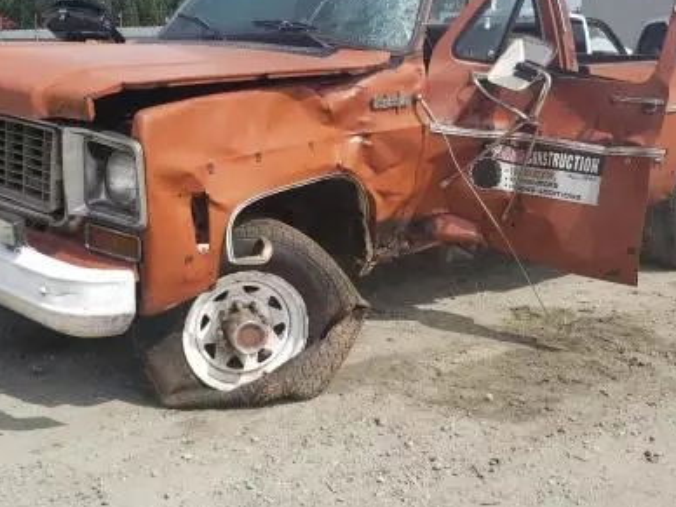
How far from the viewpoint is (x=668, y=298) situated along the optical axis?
5875mm

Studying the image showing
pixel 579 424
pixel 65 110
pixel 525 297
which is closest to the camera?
pixel 65 110

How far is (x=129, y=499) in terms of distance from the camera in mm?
3295

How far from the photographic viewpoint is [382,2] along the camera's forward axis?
4.64 meters

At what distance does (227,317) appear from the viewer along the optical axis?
13.1ft

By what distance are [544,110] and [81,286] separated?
100 inches

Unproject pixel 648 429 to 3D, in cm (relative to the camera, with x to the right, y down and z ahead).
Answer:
(133, 75, 392)

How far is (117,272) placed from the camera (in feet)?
11.3

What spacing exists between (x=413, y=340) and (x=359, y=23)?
5.57 ft

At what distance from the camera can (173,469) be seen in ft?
11.5

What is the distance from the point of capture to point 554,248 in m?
4.70

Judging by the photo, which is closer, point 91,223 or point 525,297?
point 91,223

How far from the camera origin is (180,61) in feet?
12.1

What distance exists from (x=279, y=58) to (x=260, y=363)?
135 cm

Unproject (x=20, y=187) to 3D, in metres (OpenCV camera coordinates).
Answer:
(-1.31, -0.27, 3.78)

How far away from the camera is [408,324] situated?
5.24 metres

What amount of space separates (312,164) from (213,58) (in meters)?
0.62

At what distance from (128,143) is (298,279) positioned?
104 centimetres

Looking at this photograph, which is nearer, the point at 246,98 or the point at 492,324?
the point at 246,98

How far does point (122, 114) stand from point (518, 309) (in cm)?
295

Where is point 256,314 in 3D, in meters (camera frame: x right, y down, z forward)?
(-0.36, 0.27, 4.04)

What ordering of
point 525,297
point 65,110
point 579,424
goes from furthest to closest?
point 525,297, point 579,424, point 65,110
